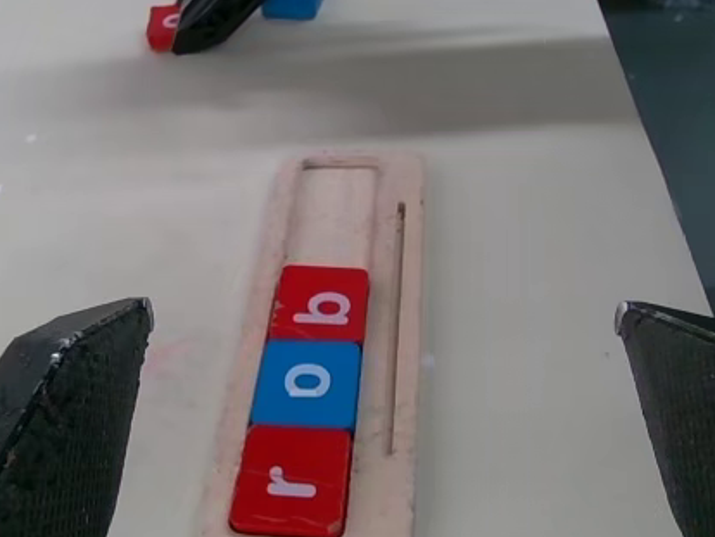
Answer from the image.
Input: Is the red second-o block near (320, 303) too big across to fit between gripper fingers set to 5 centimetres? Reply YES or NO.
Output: NO
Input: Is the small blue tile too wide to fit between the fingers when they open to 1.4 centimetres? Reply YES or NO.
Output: YES
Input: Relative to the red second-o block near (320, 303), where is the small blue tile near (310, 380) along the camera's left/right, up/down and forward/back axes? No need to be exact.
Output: left 0 centimetres, down 2 centimetres, back 2 centimetres
